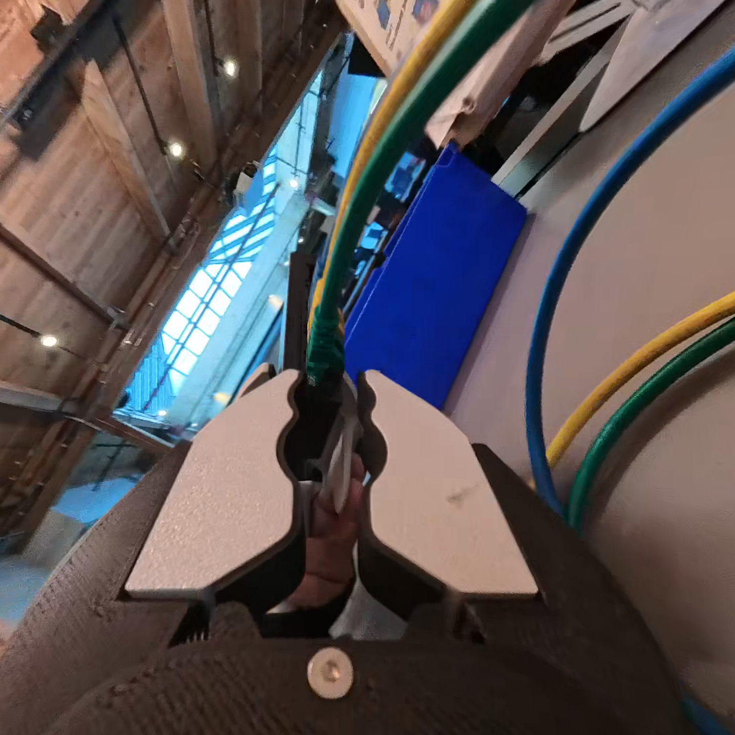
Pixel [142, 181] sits 392.5 cm from the camera.
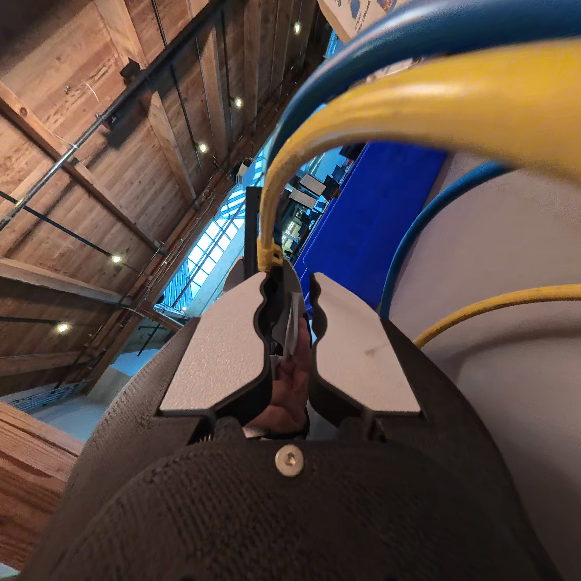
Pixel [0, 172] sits 220.0 cm from the camera.
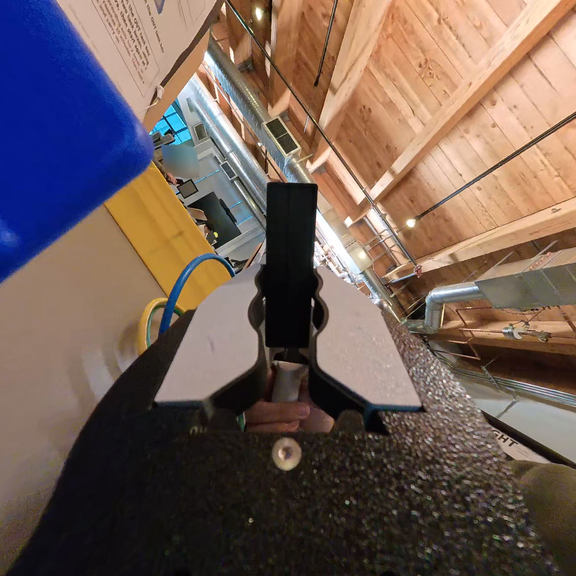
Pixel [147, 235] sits 38.9 cm from the camera.
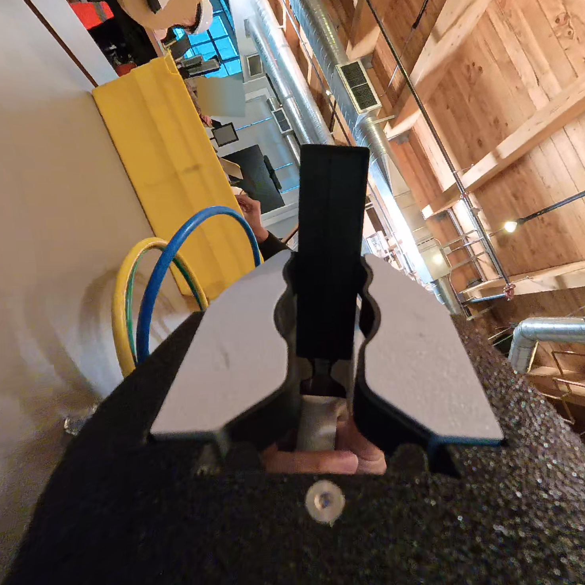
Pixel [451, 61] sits 310.2 cm from the camera.
